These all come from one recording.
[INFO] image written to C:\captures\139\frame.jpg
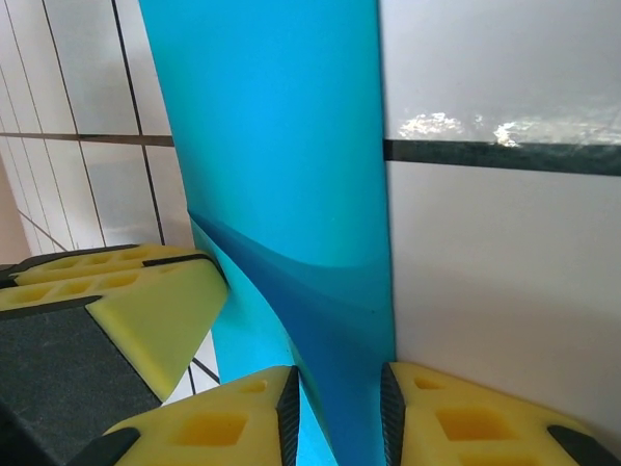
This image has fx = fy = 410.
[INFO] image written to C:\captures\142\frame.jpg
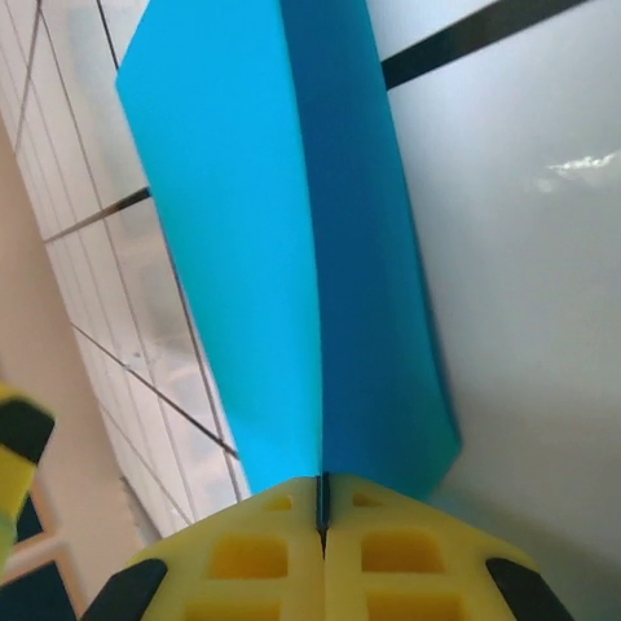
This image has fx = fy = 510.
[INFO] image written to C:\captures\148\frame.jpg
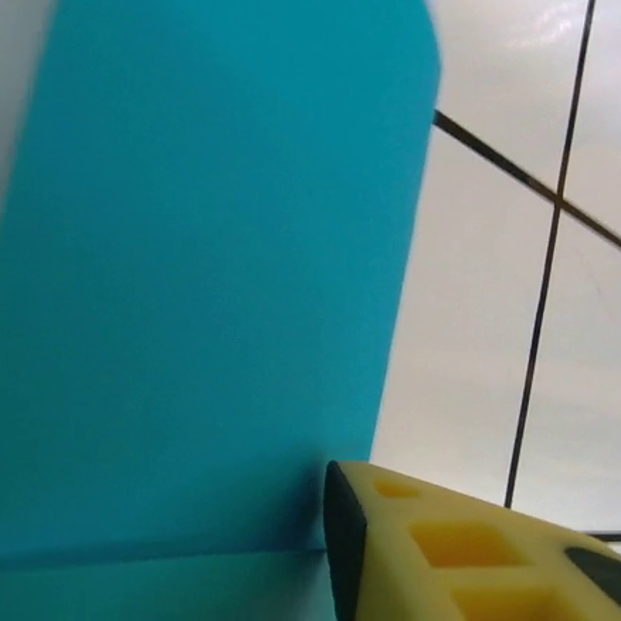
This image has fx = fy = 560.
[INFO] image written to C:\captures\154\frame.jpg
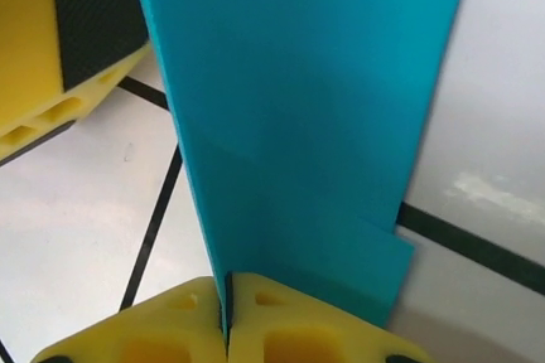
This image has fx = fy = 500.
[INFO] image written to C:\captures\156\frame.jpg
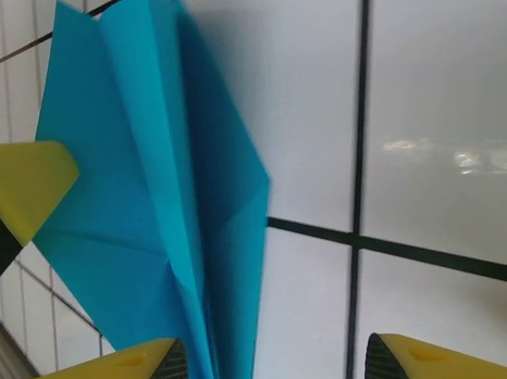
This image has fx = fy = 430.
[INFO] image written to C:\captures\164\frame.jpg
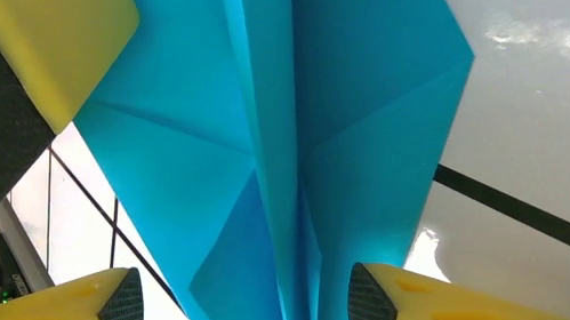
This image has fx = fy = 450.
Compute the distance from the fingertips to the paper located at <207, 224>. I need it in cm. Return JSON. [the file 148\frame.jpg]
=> {"answer_cm": 4.5}
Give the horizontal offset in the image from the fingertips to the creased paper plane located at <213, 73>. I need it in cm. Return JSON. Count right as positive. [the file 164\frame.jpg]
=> {"right_cm": -0.8}
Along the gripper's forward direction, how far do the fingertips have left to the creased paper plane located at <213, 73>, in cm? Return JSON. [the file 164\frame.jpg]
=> {"answer_cm": 4.2}
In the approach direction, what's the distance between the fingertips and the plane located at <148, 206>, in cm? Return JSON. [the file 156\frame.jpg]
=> {"answer_cm": 8.1}
